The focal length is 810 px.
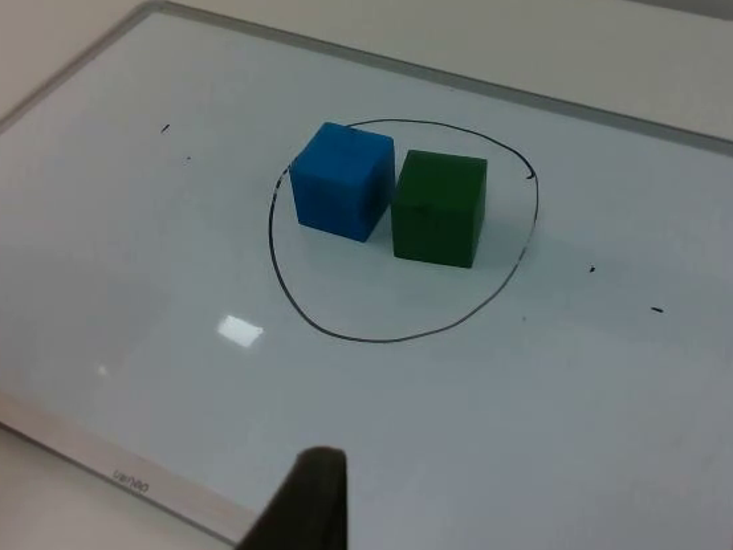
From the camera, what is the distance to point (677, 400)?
1.409 ft

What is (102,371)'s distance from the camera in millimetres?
469

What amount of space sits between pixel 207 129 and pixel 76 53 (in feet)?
0.552

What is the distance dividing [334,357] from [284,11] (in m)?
0.389

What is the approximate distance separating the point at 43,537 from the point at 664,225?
0.402m

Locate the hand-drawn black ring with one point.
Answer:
[383,341]

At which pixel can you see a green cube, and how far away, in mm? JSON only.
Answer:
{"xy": [439, 207], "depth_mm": 468}

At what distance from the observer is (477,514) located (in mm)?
394

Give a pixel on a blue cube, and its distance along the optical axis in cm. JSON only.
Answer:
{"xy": [341, 182], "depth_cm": 48.8}

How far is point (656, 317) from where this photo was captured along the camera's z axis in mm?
468

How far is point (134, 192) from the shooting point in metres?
0.571

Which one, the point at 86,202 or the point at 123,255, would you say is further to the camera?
the point at 86,202

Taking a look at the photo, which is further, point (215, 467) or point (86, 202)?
point (86, 202)

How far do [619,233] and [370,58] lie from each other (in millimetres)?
264

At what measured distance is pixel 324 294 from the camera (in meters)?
0.496

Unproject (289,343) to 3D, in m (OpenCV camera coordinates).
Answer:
(-0.045, 0.040, 0.472)

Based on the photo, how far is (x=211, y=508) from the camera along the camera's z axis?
407 millimetres

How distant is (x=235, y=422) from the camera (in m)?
0.439

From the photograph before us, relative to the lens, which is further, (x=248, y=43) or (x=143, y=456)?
(x=248, y=43)

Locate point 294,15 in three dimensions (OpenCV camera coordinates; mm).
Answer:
(-63, -230, 721)
